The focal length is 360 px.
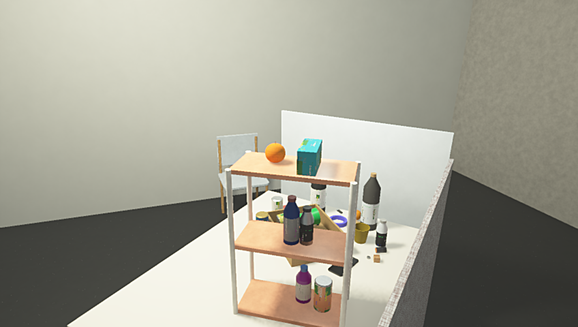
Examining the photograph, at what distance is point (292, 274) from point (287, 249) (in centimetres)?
38.4

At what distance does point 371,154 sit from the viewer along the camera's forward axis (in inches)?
82.51

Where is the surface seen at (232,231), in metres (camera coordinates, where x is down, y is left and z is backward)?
(0.227, 0.188, -1.191)

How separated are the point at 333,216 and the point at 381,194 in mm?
370

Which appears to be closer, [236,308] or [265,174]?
[265,174]

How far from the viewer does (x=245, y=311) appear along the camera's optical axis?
4.292ft

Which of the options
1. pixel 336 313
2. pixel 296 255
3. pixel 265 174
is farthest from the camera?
pixel 336 313

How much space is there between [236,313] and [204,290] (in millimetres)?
195

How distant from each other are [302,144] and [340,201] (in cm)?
125.9

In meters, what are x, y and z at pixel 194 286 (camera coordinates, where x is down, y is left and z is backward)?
(0.503, 0.386, -1.454)

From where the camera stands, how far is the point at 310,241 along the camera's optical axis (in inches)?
47.95

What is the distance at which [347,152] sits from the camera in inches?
85.41

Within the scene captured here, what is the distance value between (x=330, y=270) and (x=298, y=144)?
0.981m

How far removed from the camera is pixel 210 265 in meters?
1.586

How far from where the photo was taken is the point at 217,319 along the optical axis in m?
1.291

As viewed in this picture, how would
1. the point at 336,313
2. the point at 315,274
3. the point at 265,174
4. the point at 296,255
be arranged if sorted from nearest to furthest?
1. the point at 265,174
2. the point at 296,255
3. the point at 336,313
4. the point at 315,274

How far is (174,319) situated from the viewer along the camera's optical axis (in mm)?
1286

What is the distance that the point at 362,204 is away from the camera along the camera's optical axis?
6.083 feet

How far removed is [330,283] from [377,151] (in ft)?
3.312

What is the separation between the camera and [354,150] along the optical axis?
7.038 feet

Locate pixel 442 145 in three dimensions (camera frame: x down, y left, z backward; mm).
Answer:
(-96, -814, -1884)

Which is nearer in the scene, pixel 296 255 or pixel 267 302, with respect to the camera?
pixel 296 255

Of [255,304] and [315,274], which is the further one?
[315,274]
